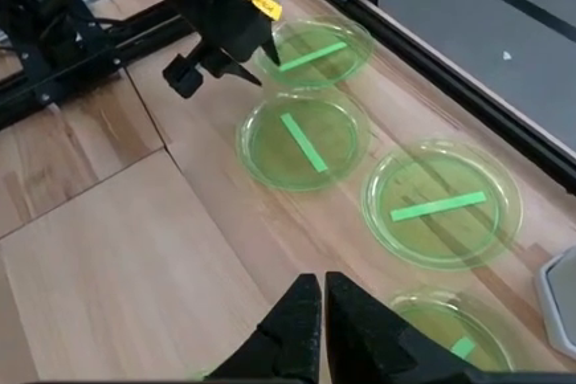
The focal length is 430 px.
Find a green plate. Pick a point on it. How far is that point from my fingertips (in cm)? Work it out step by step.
Where the fingertips would meet: pixel (322, 291), depth ≈ 10.9 cm
Green plate: pixel (440, 192), depth ≈ 45.7 cm
Ahead = object depth - fingertip depth = 45.7 - 10.9 = 34.8 cm
Right of the fingertips ≈ 15.9 cm
Down from the fingertips ≈ -4.5 cm
Total distance = √(ahead² + right² + down²) = √(34.8² + 15.9² + (-4.5)²) = 38.5 cm
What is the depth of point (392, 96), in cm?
53.1
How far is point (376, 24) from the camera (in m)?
0.583
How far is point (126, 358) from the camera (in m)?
0.364
